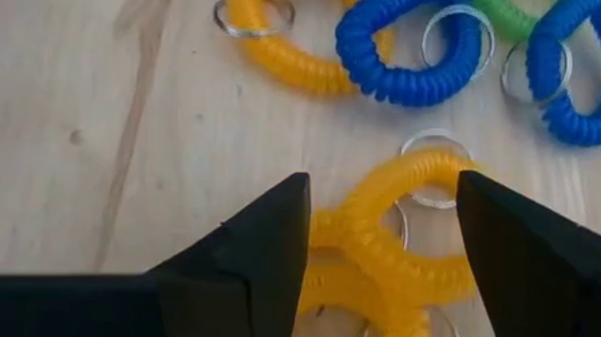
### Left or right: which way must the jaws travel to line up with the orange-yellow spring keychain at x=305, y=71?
Left, I think.

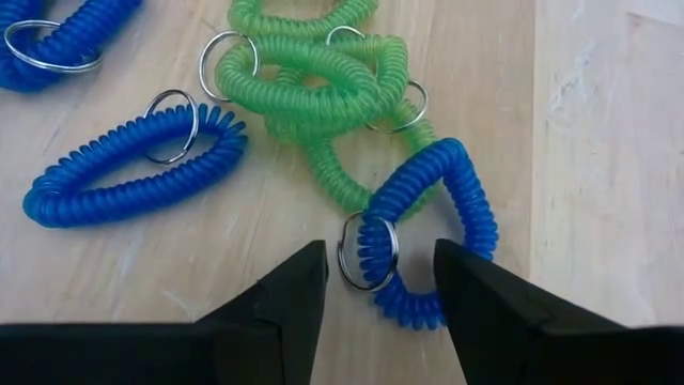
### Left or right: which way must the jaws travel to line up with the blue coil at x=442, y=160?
Right, I think.

